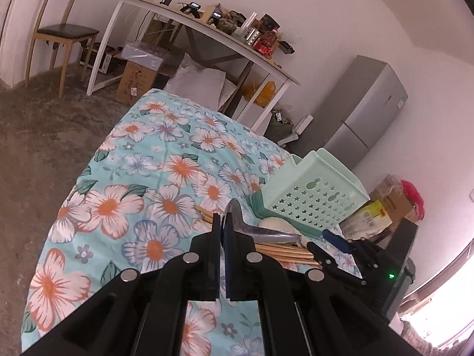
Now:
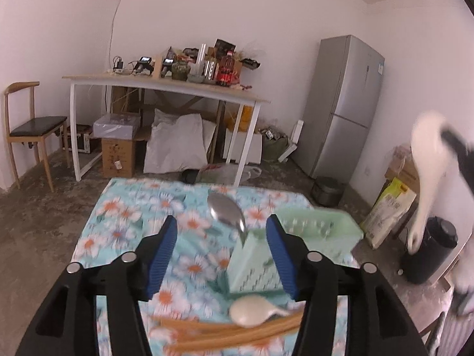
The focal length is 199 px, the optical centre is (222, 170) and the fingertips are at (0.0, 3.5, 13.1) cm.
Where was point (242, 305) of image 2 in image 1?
[272, 222]
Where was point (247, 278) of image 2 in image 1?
[285, 197]
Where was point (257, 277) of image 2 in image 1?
[292, 200]
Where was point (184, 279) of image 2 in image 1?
[229, 183]
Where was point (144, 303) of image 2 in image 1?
[193, 192]
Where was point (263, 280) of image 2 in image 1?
[295, 205]
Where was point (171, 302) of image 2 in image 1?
[218, 199]
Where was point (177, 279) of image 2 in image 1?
[224, 180]
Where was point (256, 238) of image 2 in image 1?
[316, 155]
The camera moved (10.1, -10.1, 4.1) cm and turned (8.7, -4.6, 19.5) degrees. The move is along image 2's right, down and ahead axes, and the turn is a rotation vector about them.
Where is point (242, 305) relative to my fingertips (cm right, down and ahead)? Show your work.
In image 1: (272, 222)
Lens distortion: too large to triangulate
Depth ≈ 22.8 cm
Right of the camera ≈ 2.9 cm
Down from the camera ≈ 18.7 cm
From the fingertips = (right, down, depth) − fingertips = (2.9, 18.7, 22.8) − (0.0, 3.5, 13.1) = (2.9, 15.2, 9.7) cm
Would the fingertips close on that exact spot? no
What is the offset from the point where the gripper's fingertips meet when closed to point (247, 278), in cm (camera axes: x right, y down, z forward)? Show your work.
In image 1: (285, 197)
Lens distortion: too large to triangulate
Depth ≈ 23.0 cm
Right of the camera ≈ 3.3 cm
Down from the camera ≈ 14.0 cm
From the fingertips = (right, down, depth) − fingertips = (3.3, 14.0, 23.0) − (0.0, 3.5, 13.1) = (3.3, 10.5, 9.9) cm
Would the fingertips close on that exact spot? no
